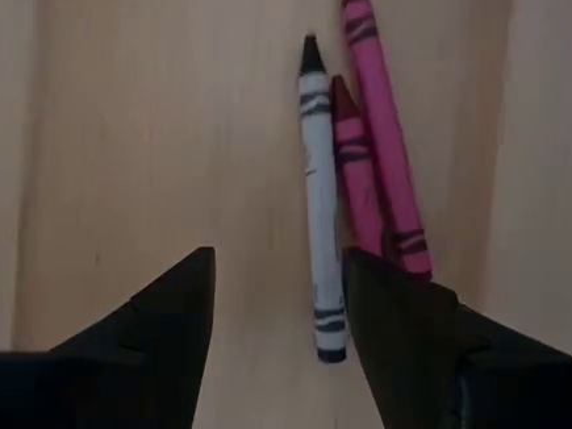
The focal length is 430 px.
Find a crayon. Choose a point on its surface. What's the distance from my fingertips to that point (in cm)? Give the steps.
Where the fingertips would meet: at (287, 270), depth ≈ 11.0 cm
Crayon: at (313, 82), depth ≈ 11.7 cm
Forward = object depth − fingertip depth = 11.7 − 11.0 = 0.7 cm
Right of the fingertips ≈ 0.8 cm
Down from the fingertips ≈ -5.0 cm
Distance = √(forward² + right² + down²) = √(0.7² + 0.8² + (-5.0)²) = 5.1 cm
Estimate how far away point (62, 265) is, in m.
0.124
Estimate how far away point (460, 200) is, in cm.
12.5
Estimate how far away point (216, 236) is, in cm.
12.4
